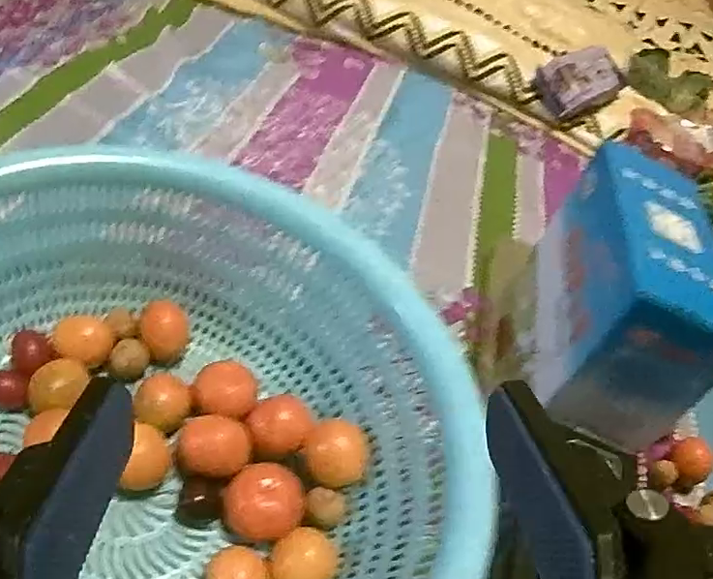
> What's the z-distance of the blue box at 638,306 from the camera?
0.263 m
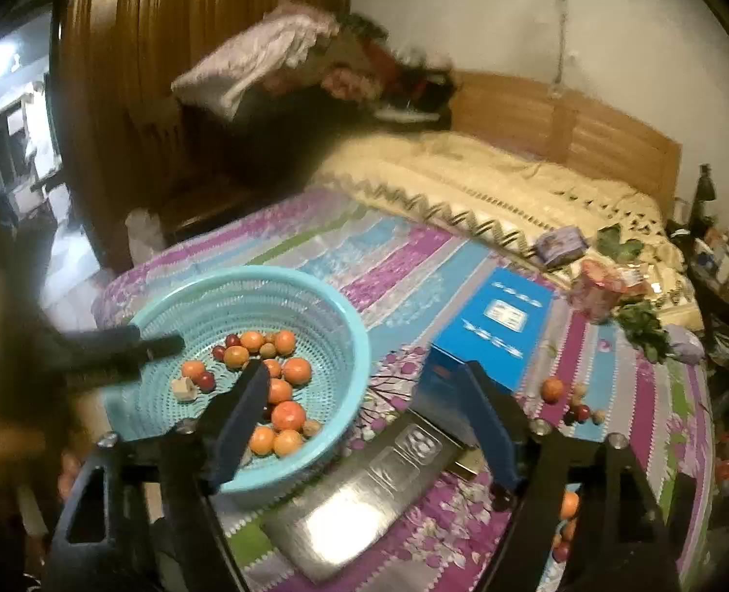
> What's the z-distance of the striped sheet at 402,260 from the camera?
0.681 m
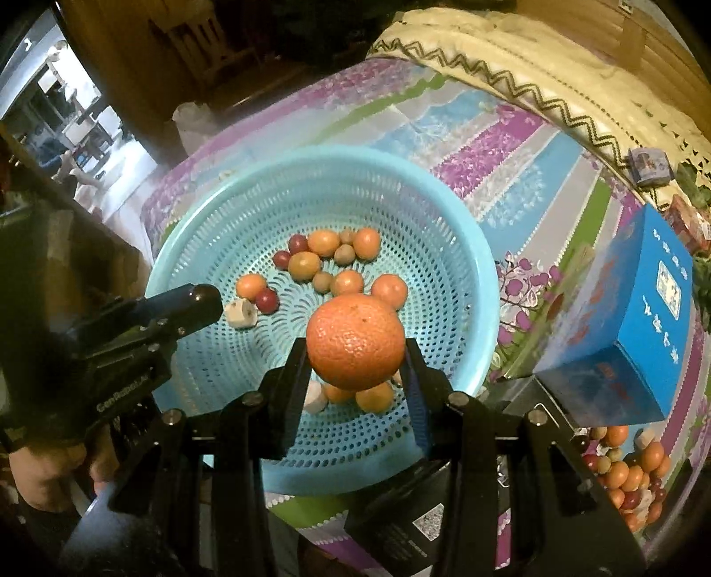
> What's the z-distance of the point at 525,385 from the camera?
0.170 m
